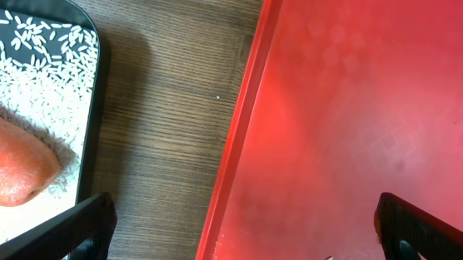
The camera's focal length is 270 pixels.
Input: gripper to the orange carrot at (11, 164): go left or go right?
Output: Left.
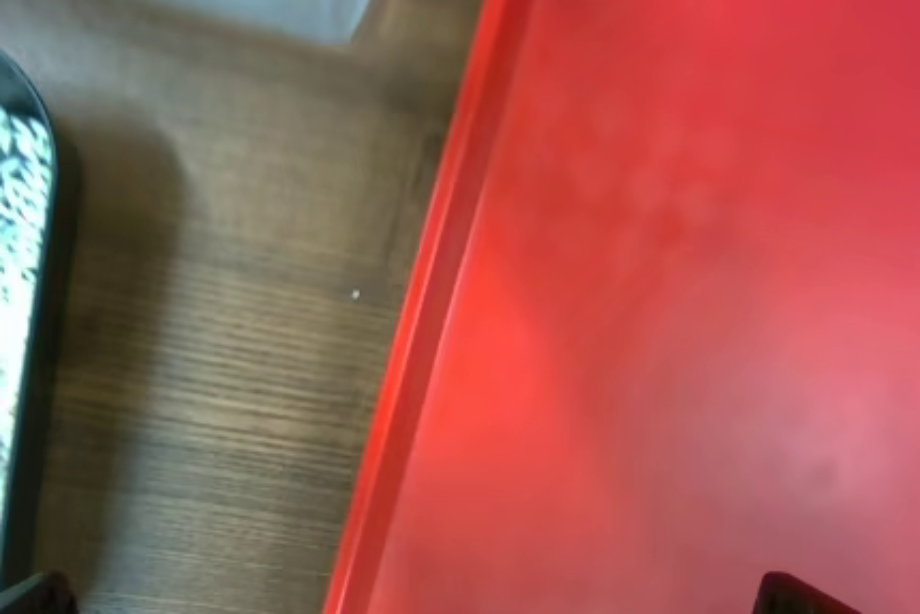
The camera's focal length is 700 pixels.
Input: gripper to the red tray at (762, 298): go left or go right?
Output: Right.
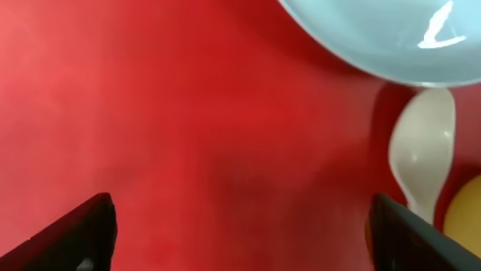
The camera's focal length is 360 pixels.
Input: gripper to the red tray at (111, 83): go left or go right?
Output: Left.
